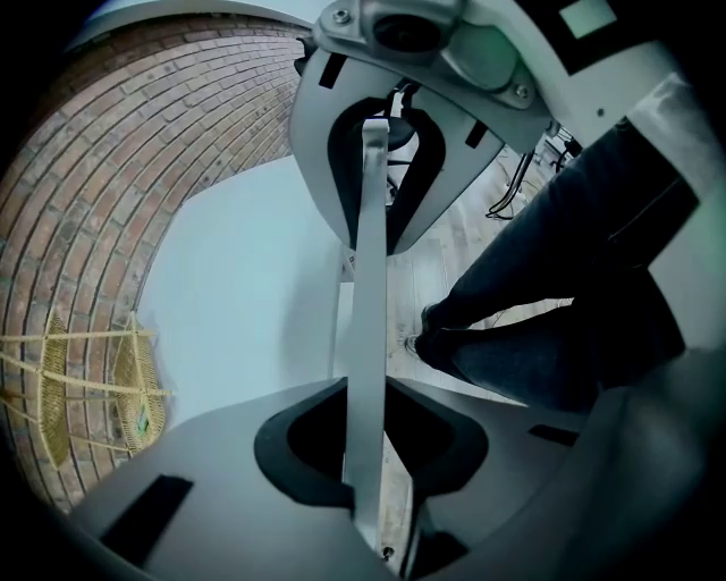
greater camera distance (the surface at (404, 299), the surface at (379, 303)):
the surface at (404, 299)
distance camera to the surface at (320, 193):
9 centimetres
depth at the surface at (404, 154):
137 centimetres
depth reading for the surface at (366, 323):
9 centimetres
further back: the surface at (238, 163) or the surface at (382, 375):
the surface at (238, 163)
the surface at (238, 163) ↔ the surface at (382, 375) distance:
100 centimetres
